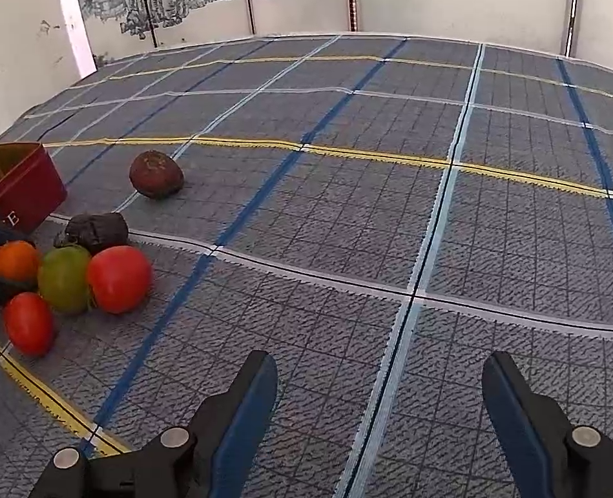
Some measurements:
I need to know which is nearer the camera, the spot at (497,45) or the spot at (219,212).
Options: the spot at (497,45) | the spot at (219,212)
the spot at (219,212)
how far apart the spot at (323,442) and the spot at (219,212)
Options: 5 centimetres | 15 centimetres | 8 centimetres
15 centimetres
Which has more distance from the camera: the spot at (121,391) or the spot at (523,132)?
Options: the spot at (121,391) | the spot at (523,132)
the spot at (523,132)
Please tell me whether the spot at (488,261) or the spot at (365,449) is farther from the camera.
Options: the spot at (365,449) | the spot at (488,261)
the spot at (488,261)
